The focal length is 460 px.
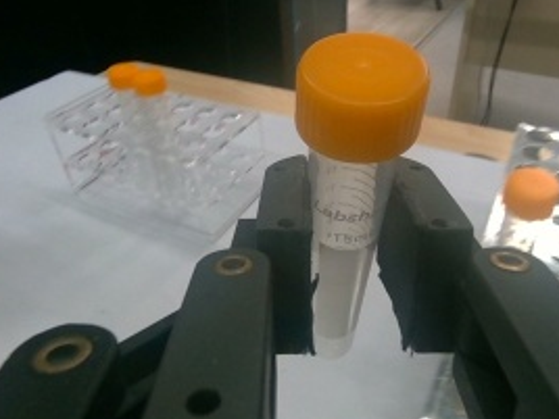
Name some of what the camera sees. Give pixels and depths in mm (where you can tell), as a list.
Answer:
- clear rack (174, 159)
- tube (349, 211): 78 mm

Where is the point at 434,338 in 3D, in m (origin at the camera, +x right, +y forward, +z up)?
(0.029, 0.083, -0.024)

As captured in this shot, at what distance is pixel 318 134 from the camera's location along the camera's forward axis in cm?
6.4

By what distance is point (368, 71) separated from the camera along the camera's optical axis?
0.198 ft

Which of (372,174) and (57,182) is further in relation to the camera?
(57,182)

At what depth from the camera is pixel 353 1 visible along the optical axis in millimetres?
3327

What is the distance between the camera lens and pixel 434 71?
222.2 cm

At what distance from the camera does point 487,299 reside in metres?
0.065

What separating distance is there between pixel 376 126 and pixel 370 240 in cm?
3.4

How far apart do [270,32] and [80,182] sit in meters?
1.286

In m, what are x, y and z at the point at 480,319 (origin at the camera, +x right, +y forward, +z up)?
(0.031, 0.067, -0.017)

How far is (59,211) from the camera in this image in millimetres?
393

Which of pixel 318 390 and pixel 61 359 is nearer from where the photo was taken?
pixel 61 359

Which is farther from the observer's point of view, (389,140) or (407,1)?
(407,1)

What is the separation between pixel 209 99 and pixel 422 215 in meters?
0.544

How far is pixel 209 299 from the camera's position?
65mm

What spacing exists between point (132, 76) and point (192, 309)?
272 mm

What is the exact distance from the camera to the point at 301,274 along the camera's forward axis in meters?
0.078
